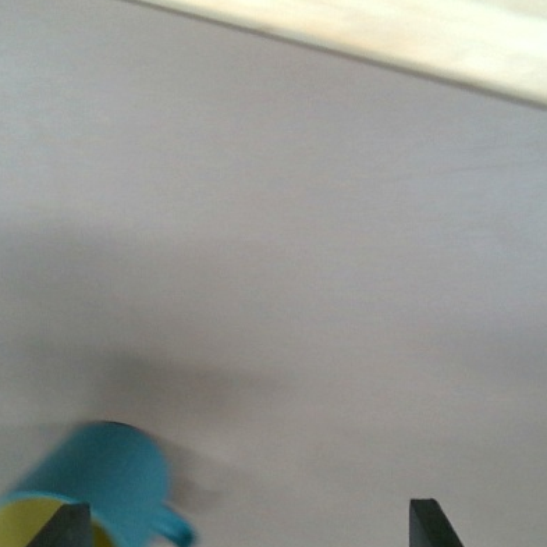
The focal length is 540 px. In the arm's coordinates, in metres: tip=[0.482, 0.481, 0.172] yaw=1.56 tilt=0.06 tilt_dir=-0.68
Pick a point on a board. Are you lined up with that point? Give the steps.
Board: pixel (517, 36)
Where the gripper would land: (277, 367)
Error right in the picture ≈ 0.131 m
Error up in the picture ≈ 0.184 m
Picture right, in the arm's axes = (cos(yaw), sin(yaw)) = (cos(1.56), sin(1.56)) = (0.011, 1.000)
Picture up, in the arm's axes = (-sin(yaw), cos(yaw)) = (-1.000, 0.011)
Move = error right × picture right + error up × picture up = 0.131 × (0.011, 1.000) + 0.184 × (-1.000, 0.011) = (-0.183, 0.133) m
Goal = tip + move = (0.482, 0.481) + (-0.183, 0.133) = (0.299, 0.614) m
Distance to move = √((-0.183)² + 0.133²) = 0.226 m
Lined up (within 0.02 m)? 0.226 ≥ 0.02, so no
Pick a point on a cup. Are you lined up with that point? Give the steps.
Cup: pixel (109, 465)
Where the gripper would land: (277, 367)
Error right in the picture ≈ -0.087 m
Error up in the picture ≈ -0.038 m
Picture right, in the arm's axes = (cos(yaw), sin(yaw)) = (cos(1.56), sin(1.56)) = (0.011, 1.000)
Picture up, in the arm's axes = (-sin(yaw), cos(yaw)) = (-1.000, 0.011)
Move = error right × picture right + error up × picture up = -0.087 × (0.011, 1.000) + (-0.038) × (-1.000, 0.011) = (0.037, -0.087) m
Goal = tip + move = (0.482, 0.481) + (0.037, -0.087) = (0.519, 0.394) m
Distance to move = √(0.037² + (-0.087)²) = 0.095 m
Lined up (within 0.02 m)? 0.095 ≥ 0.02, so no
